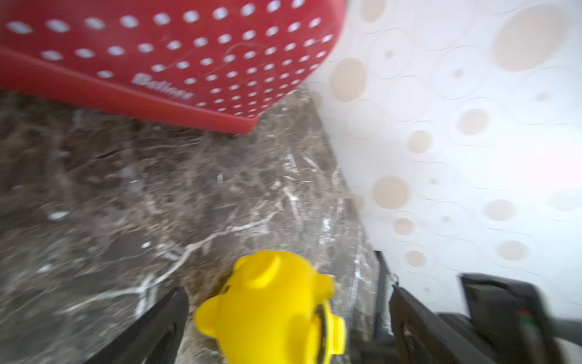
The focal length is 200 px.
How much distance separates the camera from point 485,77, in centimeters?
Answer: 45.4 cm
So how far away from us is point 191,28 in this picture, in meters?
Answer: 0.126 m
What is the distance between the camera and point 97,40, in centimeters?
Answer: 11.8 cm
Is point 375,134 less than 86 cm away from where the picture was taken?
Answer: yes
